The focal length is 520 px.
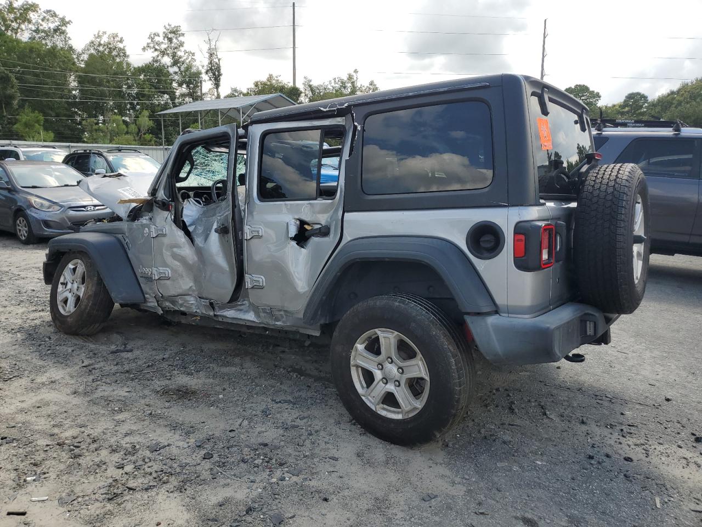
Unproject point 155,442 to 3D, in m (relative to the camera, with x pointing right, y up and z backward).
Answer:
(-1.15, -1.05, -3.08)

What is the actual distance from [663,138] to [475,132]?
5.50 m

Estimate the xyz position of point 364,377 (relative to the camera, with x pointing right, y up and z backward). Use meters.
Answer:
(0.08, -0.69, -3.16)

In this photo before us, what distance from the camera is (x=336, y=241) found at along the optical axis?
3.29 metres

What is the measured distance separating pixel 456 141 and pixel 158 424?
8.19ft

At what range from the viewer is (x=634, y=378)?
4.02 m

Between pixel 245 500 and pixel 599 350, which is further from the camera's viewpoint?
pixel 599 350

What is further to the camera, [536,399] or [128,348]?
[128,348]

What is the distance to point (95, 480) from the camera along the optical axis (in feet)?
8.87

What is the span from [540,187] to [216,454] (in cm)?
231

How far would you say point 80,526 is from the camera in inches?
93.1

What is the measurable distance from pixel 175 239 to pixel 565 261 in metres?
2.95

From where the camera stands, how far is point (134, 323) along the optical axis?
5.43m

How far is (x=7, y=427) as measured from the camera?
3.25 m

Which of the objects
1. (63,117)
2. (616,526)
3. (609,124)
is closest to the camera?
(616,526)

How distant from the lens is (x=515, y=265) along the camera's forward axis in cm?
263

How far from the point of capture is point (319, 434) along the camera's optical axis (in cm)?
317

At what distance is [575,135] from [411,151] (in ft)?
4.33

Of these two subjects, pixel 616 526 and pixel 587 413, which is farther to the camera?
pixel 587 413

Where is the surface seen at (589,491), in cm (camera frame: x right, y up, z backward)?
(119, -113, -261)

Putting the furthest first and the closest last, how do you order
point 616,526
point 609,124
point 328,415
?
1. point 609,124
2. point 328,415
3. point 616,526

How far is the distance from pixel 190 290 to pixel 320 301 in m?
1.44

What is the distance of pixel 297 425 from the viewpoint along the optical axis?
3.28 meters
